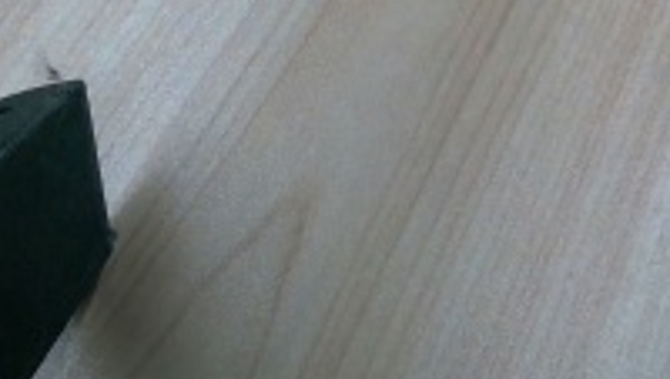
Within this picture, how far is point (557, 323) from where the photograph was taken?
0.305 ft

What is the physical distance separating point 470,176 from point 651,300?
0.029m

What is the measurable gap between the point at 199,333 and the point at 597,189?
5.6cm

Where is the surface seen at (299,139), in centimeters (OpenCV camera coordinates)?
(-0.5, -0.7, 10.3)

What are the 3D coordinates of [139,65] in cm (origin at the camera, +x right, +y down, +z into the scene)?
(-2.9, -1.8, 10.8)

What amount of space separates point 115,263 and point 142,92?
0.082 feet

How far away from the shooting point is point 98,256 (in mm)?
92

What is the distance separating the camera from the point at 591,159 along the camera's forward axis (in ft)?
0.326

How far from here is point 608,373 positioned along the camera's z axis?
0.298 feet

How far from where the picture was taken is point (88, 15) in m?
0.111

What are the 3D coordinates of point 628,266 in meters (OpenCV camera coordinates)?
(0.039, 0.010, 0.095)

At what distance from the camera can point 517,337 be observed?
9.3 centimetres

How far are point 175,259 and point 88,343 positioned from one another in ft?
0.048

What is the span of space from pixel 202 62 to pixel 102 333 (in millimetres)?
40

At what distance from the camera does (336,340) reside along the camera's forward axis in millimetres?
94

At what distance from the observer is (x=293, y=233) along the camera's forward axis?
0.324 ft

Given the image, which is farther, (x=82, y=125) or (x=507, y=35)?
(x=507, y=35)

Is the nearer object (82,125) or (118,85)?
(82,125)

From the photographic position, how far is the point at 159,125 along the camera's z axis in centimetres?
10.5
